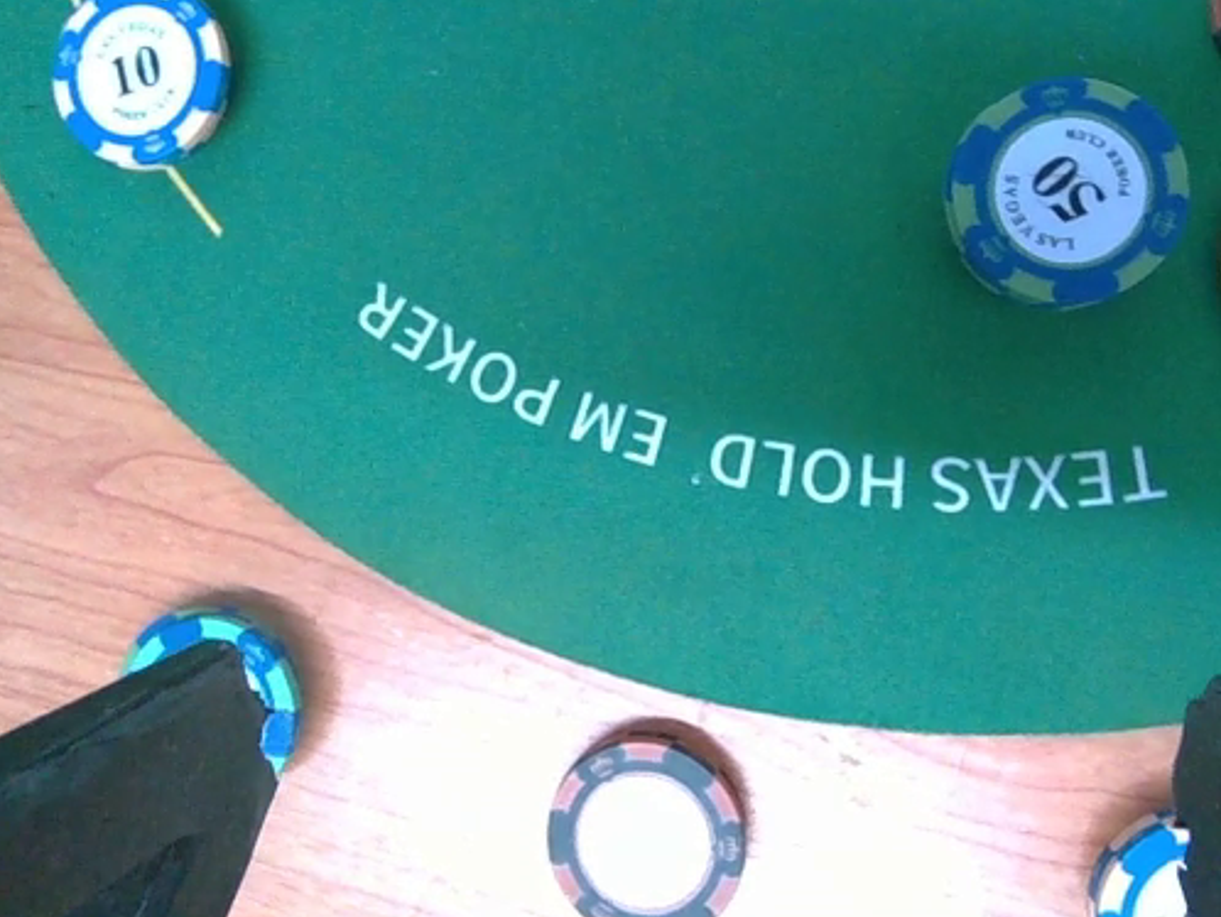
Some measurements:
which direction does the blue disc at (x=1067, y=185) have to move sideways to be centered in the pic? left
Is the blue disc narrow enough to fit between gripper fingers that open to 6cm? yes
